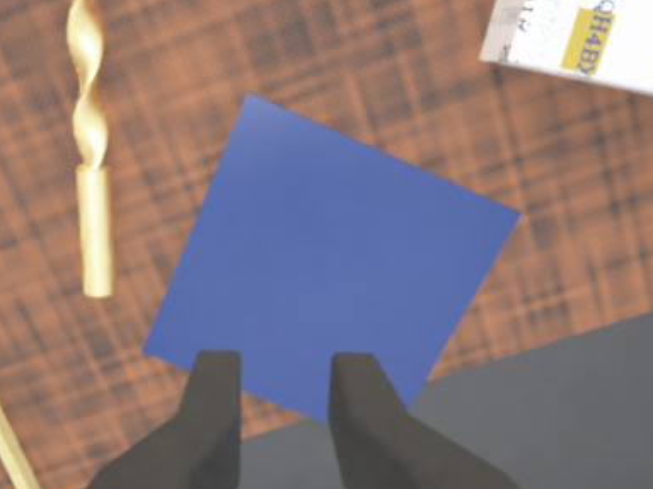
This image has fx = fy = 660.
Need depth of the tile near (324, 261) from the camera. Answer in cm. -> Looks like 20.4 centimetres.
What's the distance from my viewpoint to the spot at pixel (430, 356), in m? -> I'd say 0.216 metres.
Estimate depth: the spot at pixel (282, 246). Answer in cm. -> 20.2 centimetres from the camera.
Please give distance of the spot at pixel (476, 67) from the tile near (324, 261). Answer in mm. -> 70 millimetres or so.
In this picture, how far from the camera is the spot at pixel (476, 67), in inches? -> Its depth is about 7.6 inches.
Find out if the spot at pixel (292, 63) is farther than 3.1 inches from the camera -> Yes.
